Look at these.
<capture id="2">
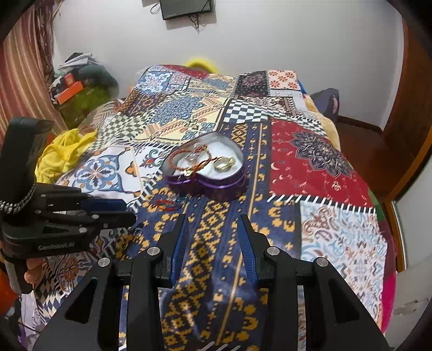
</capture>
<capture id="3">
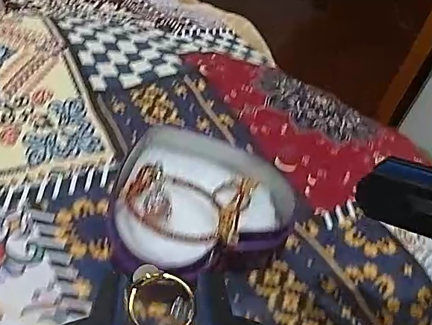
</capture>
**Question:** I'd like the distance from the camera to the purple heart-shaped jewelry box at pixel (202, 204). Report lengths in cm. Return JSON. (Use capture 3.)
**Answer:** {"result_cm": 24.3}

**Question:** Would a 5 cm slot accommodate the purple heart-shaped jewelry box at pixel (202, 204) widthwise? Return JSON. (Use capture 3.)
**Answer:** {"result": false}

